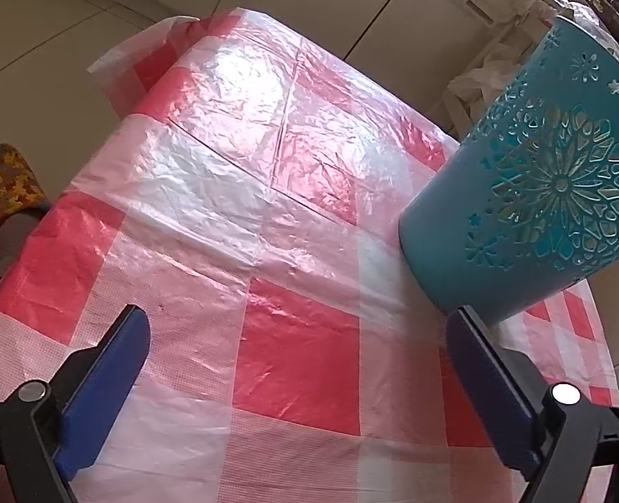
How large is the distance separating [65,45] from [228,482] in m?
0.993

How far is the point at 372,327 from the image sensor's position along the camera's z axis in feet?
0.601

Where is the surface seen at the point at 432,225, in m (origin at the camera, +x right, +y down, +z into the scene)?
(0.069, -0.014, 0.215)

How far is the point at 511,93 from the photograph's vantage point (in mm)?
175

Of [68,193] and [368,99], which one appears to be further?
[368,99]

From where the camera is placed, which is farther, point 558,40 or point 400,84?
point 400,84

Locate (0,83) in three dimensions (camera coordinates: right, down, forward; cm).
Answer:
(-63.5, -32.1, 56.9)

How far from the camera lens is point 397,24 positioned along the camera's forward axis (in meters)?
0.863

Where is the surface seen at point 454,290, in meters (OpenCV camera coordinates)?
(0.080, 0.023, 0.210)

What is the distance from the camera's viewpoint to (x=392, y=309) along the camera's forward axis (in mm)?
198

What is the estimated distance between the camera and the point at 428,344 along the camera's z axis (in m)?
0.200

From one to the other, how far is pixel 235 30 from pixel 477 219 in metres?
0.220

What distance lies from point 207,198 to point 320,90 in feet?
0.528

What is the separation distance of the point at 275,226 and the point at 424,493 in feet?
0.461

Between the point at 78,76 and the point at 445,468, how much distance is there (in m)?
0.922

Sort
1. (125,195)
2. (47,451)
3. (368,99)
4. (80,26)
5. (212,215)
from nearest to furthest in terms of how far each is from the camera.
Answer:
(47,451) < (125,195) < (212,215) < (368,99) < (80,26)

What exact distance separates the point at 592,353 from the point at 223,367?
15.20 inches

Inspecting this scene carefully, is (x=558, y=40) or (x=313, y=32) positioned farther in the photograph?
(x=313, y=32)

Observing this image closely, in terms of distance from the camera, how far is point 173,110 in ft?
0.592

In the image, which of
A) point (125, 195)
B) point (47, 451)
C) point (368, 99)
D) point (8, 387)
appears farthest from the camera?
point (368, 99)

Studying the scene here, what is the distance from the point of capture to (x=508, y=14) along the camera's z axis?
0.681 metres

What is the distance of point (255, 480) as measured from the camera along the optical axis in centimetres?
11.3

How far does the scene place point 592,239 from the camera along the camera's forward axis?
0.154 meters
